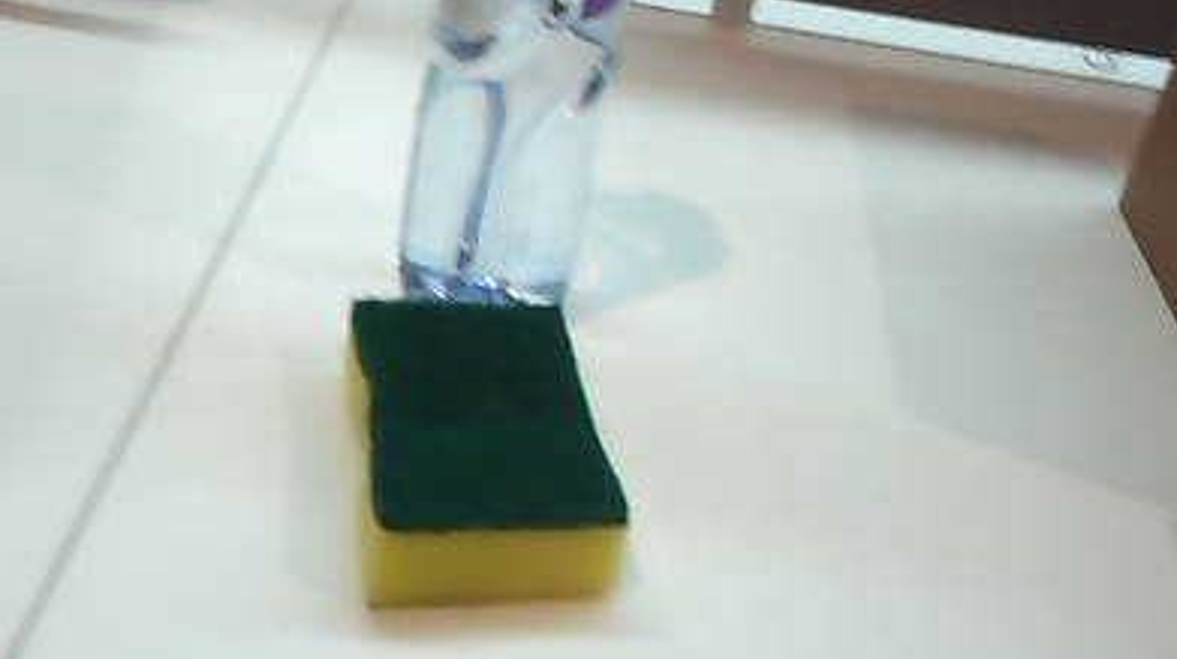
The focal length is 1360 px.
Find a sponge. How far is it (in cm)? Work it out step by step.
Location: (498, 501)
Opposite edges: (370, 454), (599, 442)
Span in pixels = sqrt((599 - 370)^2 + (454 - 442)^2) = 229 px
True span: about 6.5 cm
Depth = focal length * true span / span in pixels = 1360 * 6.5 / 229 = 38.6 cm
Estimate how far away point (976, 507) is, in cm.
44.0
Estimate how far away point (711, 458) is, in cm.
43.9
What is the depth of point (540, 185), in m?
0.45
